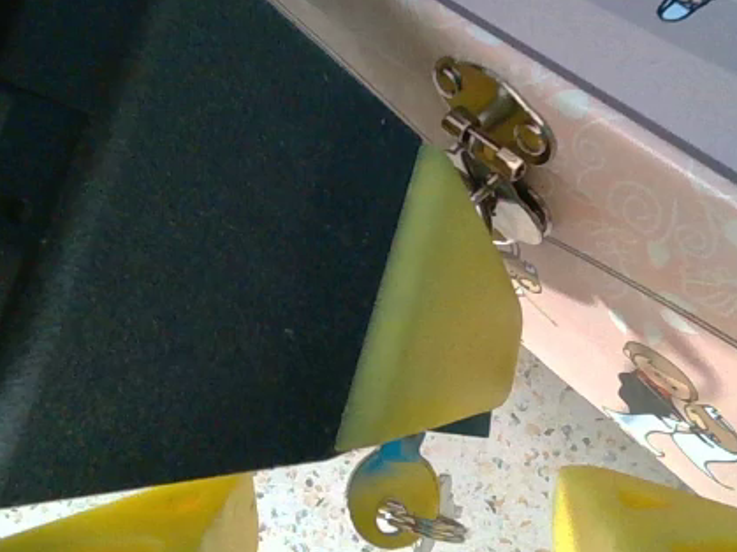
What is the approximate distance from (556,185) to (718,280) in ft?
0.08

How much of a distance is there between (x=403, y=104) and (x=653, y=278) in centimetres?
5.2

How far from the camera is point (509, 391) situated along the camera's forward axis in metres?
0.10

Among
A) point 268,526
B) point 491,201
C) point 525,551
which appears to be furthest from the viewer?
point 268,526

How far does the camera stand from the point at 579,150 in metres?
0.09

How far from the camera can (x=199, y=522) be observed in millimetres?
77

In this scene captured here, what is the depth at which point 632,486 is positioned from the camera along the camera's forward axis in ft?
0.27

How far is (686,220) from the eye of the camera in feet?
0.27

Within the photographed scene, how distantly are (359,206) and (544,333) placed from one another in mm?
83

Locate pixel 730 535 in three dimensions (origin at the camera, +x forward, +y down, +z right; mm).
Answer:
(71, 27, 38)

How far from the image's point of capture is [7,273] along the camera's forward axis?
0.07 meters

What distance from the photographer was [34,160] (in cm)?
7.0

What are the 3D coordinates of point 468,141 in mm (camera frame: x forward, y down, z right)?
(105, -21, 15)

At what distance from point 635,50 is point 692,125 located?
0.53 inches

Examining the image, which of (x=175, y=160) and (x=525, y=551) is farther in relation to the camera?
(x=525, y=551)

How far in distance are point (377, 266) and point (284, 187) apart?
0.01 m

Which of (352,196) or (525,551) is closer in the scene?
(352,196)

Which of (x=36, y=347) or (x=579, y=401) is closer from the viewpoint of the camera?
(x=36, y=347)

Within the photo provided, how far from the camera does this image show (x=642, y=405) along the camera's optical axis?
0.439ft

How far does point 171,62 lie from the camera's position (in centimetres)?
6.9

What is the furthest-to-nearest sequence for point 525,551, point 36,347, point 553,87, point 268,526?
1. point 268,526
2. point 525,551
3. point 553,87
4. point 36,347

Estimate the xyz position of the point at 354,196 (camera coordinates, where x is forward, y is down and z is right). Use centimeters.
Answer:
(7.5, -0.9, -0.1)

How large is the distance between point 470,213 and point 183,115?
0.116 ft
